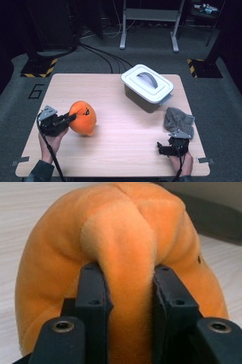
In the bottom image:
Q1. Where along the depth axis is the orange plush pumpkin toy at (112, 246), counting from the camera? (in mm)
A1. 95 mm

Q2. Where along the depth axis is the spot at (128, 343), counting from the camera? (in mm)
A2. 94 mm

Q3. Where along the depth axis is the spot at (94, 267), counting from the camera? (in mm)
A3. 100 mm

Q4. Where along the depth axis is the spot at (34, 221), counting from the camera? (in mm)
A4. 379 mm

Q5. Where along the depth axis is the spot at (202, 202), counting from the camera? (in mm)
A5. 403 mm

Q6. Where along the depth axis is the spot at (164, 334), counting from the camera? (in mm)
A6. 79 mm

